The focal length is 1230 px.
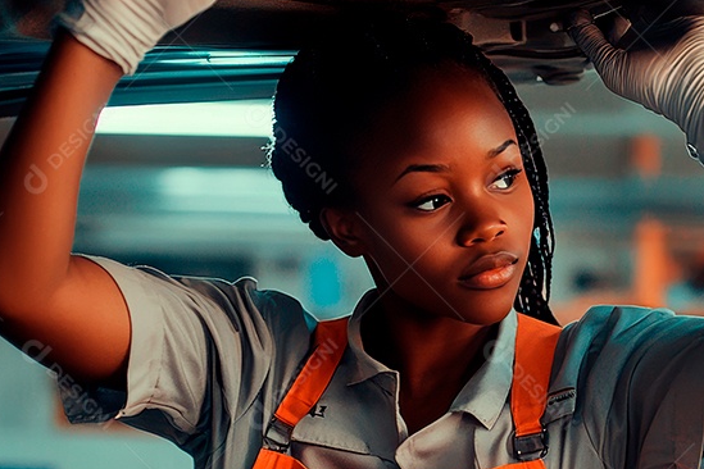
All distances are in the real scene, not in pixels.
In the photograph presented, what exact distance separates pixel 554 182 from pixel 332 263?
4.48ft

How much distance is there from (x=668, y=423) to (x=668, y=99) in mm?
292

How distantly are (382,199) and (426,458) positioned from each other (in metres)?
0.25

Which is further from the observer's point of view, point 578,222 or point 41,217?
point 578,222

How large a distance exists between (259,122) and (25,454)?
25.2 ft

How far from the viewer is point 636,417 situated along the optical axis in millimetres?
1159

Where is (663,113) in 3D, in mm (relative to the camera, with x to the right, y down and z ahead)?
(284, -110, 1114)

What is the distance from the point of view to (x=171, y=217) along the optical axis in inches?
292

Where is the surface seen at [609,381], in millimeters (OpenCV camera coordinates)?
(247, 141, 1170)

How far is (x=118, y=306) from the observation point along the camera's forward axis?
113 cm

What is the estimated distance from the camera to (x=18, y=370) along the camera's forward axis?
9.01 metres

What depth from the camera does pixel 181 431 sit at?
126 cm

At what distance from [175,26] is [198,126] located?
1.14m

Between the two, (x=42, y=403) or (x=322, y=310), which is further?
(x=42, y=403)

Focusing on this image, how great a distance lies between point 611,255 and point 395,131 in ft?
24.0

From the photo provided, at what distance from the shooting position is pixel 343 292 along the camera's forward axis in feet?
23.7

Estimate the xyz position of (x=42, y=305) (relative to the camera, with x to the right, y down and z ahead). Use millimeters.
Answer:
(-256, 59, 1036)

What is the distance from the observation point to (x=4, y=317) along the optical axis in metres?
1.03

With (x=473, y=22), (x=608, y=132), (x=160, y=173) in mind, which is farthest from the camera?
(x=160, y=173)

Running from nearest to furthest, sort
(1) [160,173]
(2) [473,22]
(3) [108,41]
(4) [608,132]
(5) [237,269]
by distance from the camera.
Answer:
1. (3) [108,41]
2. (2) [473,22]
3. (4) [608,132]
4. (1) [160,173]
5. (5) [237,269]

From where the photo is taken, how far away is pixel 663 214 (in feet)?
20.6

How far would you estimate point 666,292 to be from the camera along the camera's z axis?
22.9 ft
